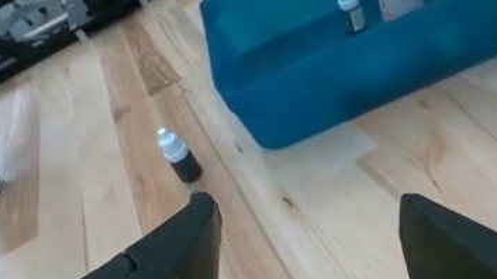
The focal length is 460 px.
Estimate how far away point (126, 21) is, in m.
0.69
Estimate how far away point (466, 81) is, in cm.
32.7
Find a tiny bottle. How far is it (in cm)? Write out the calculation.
Pixel: (176, 152)
Opposite edges: (159, 128), (195, 179)
Size in pixels = sqrt((195 - 159)^2 + (179 - 128)^2) = 62 px
Actual size ≈ 4.8 cm
Depth = focal length * actual size / size in pixels = 460 * 4.8 / 62 = 35.6 cm
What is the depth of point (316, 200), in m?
0.30
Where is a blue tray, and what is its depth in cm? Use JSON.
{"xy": [302, 75], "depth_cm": 30.2}
